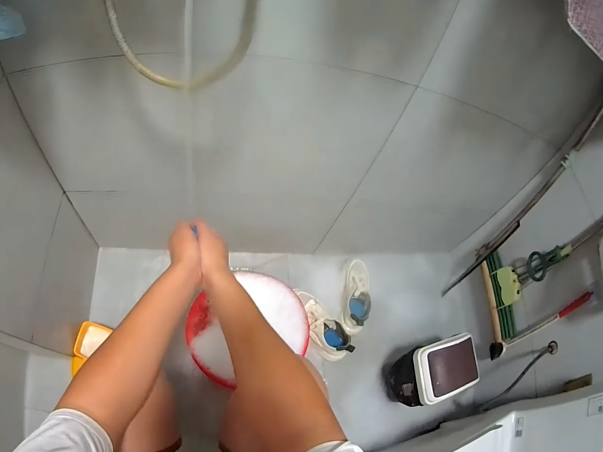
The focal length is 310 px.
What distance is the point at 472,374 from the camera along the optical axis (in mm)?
778

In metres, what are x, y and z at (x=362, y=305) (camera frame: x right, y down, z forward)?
(0.232, 0.284, 1.100)

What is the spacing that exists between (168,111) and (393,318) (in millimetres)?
989

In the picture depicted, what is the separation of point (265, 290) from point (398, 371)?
1.643ft

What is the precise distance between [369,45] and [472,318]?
1.14 m

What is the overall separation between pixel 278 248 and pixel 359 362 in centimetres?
48.9

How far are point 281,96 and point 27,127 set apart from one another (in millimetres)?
535

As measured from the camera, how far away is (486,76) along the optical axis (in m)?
0.52

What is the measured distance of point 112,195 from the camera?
2.346 feet

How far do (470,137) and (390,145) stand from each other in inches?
8.89

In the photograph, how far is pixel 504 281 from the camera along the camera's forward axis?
3.107 ft

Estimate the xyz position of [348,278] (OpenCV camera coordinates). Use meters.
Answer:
(0.169, 0.179, 1.070)

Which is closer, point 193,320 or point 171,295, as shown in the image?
point 171,295

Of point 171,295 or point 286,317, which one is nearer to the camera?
point 171,295

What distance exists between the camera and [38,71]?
34.6 cm

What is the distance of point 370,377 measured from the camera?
37.35 inches

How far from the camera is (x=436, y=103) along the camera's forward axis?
0.59m

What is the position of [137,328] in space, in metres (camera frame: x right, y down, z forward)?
(-0.214, 0.139, 0.355)

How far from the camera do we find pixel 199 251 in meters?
0.47

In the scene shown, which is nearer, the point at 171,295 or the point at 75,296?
the point at 171,295

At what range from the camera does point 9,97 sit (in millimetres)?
347
